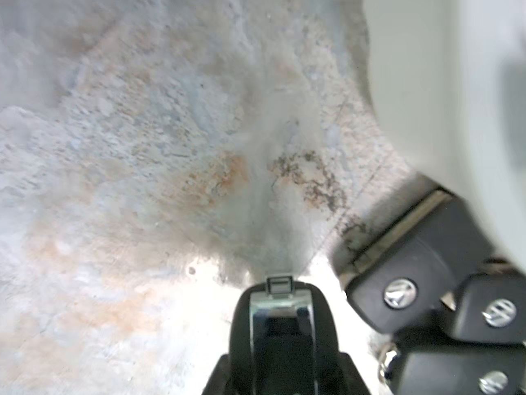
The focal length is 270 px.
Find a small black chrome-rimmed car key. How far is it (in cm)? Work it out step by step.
Pixel: (427, 253)
Edge pixels: (387, 232), (442, 294)
Span in pixels = √((442 - 387)² + (294 - 232)²) = 83 px
Physical span ≈ 3.1 cm
Distance from the camera = focal length × physical span / span in pixels = 270 × 3.1 / 83 = 10.1 cm
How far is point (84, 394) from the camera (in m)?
0.132
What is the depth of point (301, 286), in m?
0.081
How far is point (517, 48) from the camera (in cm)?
9.3
